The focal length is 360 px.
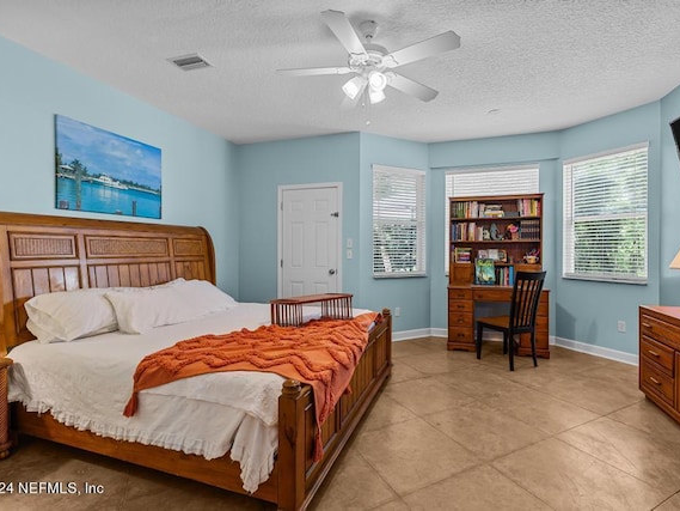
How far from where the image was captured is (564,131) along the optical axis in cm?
460

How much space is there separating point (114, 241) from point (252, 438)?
2535 millimetres

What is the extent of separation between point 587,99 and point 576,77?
662 mm

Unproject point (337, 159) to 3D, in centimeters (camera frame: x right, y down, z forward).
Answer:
(-3, -127, 482)

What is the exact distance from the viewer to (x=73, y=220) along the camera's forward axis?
3042 mm

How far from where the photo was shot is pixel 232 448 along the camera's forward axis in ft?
5.64

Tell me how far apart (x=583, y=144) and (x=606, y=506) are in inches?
158

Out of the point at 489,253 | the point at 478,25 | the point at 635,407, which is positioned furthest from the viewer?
the point at 489,253

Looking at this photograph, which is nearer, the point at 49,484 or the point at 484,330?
the point at 49,484

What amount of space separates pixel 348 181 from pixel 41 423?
3.74m

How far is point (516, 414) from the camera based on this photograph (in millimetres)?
2778

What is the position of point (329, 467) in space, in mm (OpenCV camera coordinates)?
(-57, 1161, 1998)

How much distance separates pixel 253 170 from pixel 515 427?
172 inches

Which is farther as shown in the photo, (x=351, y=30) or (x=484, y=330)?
(x=484, y=330)

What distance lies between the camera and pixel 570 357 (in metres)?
4.22

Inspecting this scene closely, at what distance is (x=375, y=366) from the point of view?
10.4ft

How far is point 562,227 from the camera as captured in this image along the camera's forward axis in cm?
463

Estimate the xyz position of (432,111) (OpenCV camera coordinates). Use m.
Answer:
(1.02, -1.58, 3.99)

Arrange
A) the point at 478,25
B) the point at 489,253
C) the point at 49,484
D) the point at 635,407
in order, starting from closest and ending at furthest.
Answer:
the point at 49,484
the point at 478,25
the point at 635,407
the point at 489,253

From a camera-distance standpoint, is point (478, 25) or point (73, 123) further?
point (73, 123)

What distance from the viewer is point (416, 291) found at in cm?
517

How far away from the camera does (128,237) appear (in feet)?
11.4

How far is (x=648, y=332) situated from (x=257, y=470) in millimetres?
3215
